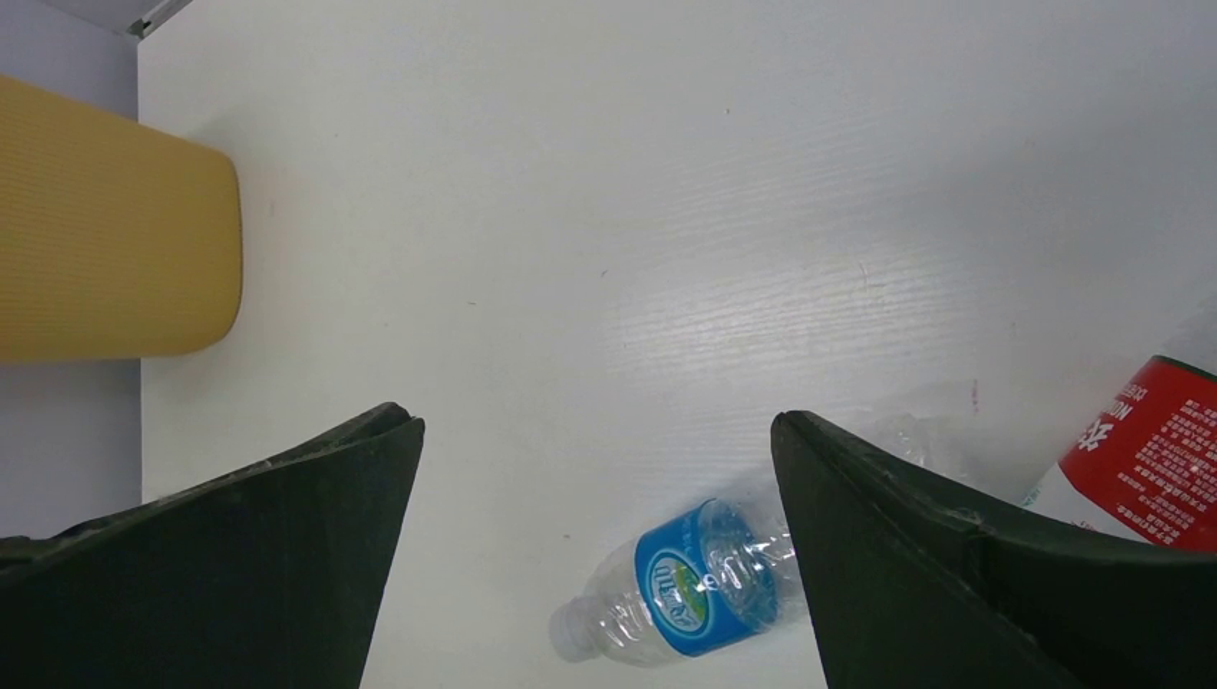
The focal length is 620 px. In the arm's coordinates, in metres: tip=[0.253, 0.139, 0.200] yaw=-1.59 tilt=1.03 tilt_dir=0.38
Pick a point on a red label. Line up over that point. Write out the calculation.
Red label: pixel (1138, 465)
Spot straight below the gripper: (808, 391)
Offset right in the picture ≈ 0.121 m
Offset up in the picture ≈ -0.020 m
Picture right, in the arm's axes = (cos(yaw), sin(yaw)) = (cos(-1.59), sin(-1.59)) = (-0.019, -1.000)
Picture up, in the arm's axes = (-sin(yaw), cos(yaw)) = (1.000, -0.019)
Move = offset right * picture right + offset up * picture up = 0.121 * (-0.019, -1.000) + (-0.020) * (1.000, -0.019) = (-0.022, -0.121) m
Goal = tip + move = (0.253, 0.139) + (-0.022, -0.121) = (0.231, 0.018) m
Length of the move = sqrt((-0.022)^2 + (-0.121)^2) = 0.123 m
Lined up to begin with (within 0.02 m)? 0.123 >= 0.02, so no
